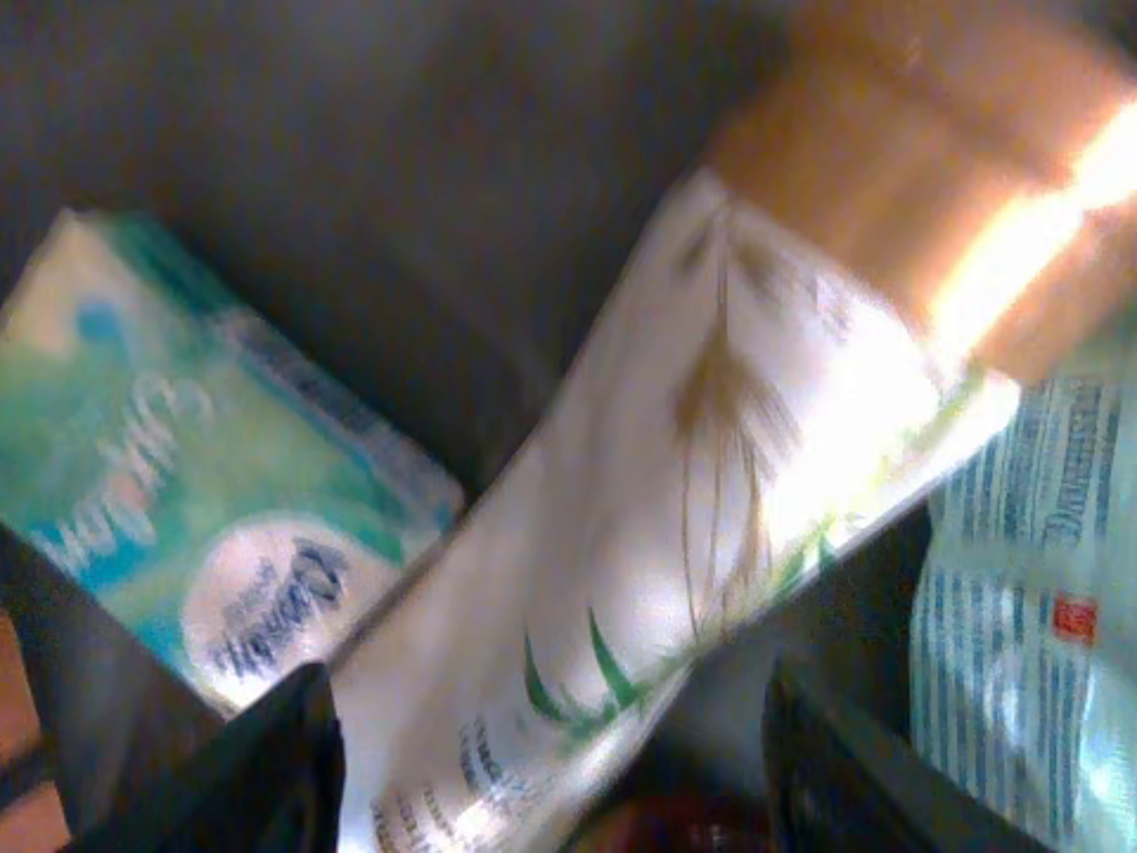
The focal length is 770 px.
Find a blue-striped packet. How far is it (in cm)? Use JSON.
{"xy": [1133, 595], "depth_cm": 8.6}
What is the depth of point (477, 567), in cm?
11.0
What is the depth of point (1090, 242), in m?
0.07
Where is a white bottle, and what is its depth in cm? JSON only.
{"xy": [671, 546], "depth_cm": 8.2}
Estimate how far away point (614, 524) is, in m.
0.09
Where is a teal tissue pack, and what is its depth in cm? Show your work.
Pixel: (185, 508)
Edge pixels: (5, 312), (362, 617)
Size in pixels = √((362 - 5)² + (617 - 312)²) = 470 px
True size ≈ 7.1 cm
Depth = focal length × true size / size in pixels = 770 × 7.1 / 470 = 11.6 cm
